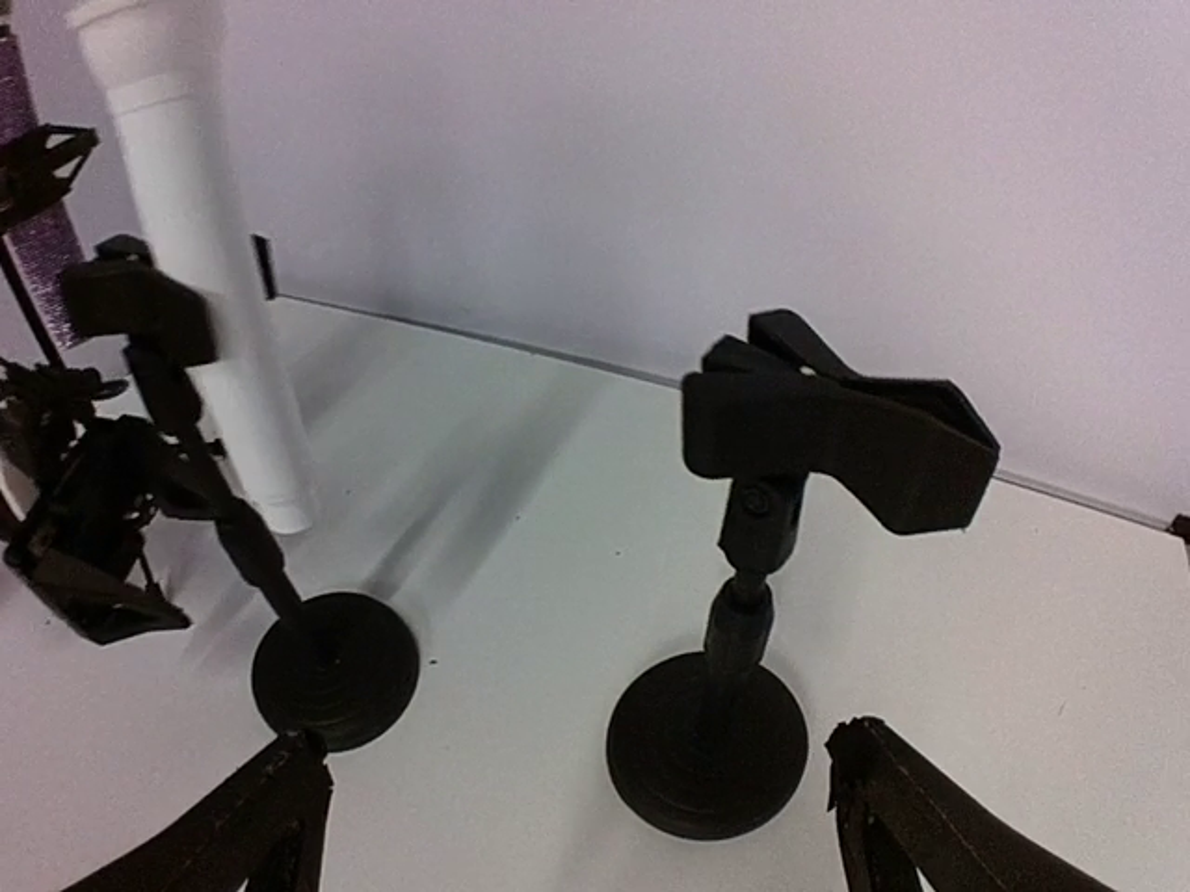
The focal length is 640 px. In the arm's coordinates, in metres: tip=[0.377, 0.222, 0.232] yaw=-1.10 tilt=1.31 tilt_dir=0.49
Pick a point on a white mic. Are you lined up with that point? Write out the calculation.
White mic: at (205, 279)
Going straight down, the gripper lands: below the image
Error right in the image ≈ -0.110 m
Error up in the image ≈ 0.124 m
Image right, in the arm's axes = (cos(yaw), sin(yaw)) = (cos(-1.10), sin(-1.10)) = (0.454, -0.891)
Image up, in the arm's axes = (-sin(yaw), cos(yaw)) = (0.891, 0.454)
Move = error right * image right + error up * image up = -0.110 * (0.454, -0.891) + 0.124 * (0.891, 0.454) = (0.061, 0.154) m
Goal = tip + move = (0.377, 0.222) + (0.061, 0.154) = (0.438, 0.376) m
Distance to move = sqrt(0.061^2 + 0.154^2) = 0.166 m
Lined up (within 0.02 m)? 0.166 >= 0.02, so no
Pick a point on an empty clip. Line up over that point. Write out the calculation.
Empty clip: at (837, 437)
Going straight down, the gripper lands: below the image
Error right in the image ≈ 0.063 m
Error up in the image ≈ 0.072 m
Image right, in the arm's axes = (cos(yaw), sin(yaw)) = (cos(-1.10), sin(-1.10)) = (0.454, -0.891)
Image up, in the arm's axes = (-sin(yaw), cos(yaw)) = (0.891, 0.454)
Move = error right * image right + error up * image up = 0.063 * (0.454, -0.891) + 0.072 * (0.891, 0.454) = (0.093, -0.023) m
Goal = tip + move = (0.377, 0.222) + (0.093, -0.023) = (0.470, 0.199) m
Distance to move = sqrt(0.093^2 + (-0.023)^2) = 0.096 m
Lined up before the move (within 0.02 m)? 0.096 >= 0.02, so no
